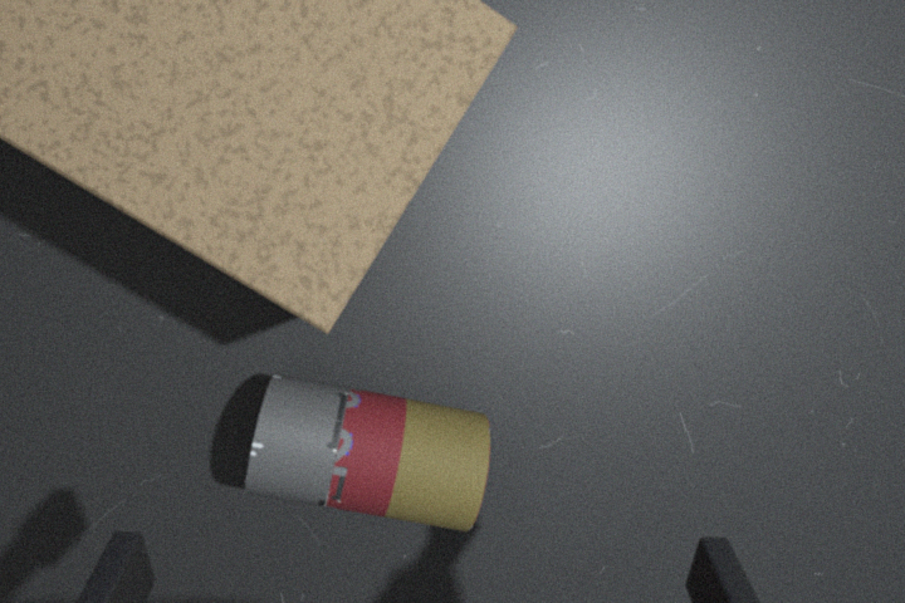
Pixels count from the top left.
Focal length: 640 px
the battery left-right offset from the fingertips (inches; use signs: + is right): -0.5
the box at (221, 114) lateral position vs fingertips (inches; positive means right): -1.5
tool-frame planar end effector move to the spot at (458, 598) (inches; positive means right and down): [0.4, 3.2]
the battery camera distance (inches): 6.5
